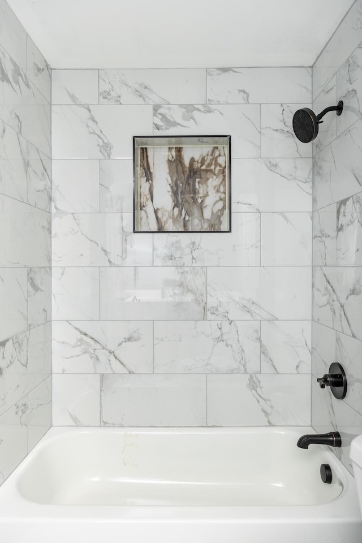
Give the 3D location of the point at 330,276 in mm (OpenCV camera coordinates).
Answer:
(733, 26, 1832)

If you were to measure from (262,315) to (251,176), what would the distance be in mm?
786

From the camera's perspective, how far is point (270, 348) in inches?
83.0

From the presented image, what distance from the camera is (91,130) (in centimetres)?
211

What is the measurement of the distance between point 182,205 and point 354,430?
1.38 metres

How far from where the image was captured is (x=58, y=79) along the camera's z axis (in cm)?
211

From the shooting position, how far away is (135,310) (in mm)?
2115

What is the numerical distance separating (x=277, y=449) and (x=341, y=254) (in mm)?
1116

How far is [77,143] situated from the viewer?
6.91 ft

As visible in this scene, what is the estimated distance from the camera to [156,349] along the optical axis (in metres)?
2.11

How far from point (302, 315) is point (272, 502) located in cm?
98

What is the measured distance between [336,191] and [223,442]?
1.44 m

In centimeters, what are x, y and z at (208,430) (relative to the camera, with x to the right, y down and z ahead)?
(16, 88, 207)

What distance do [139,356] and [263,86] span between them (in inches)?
65.8

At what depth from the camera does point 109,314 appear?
212cm

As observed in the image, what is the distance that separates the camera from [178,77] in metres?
2.10

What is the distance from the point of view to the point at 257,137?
2.10 metres

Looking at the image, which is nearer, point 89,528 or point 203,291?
point 89,528

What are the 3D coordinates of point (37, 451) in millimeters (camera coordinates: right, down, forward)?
(-704, 884, 1835)

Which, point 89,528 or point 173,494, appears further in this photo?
point 173,494
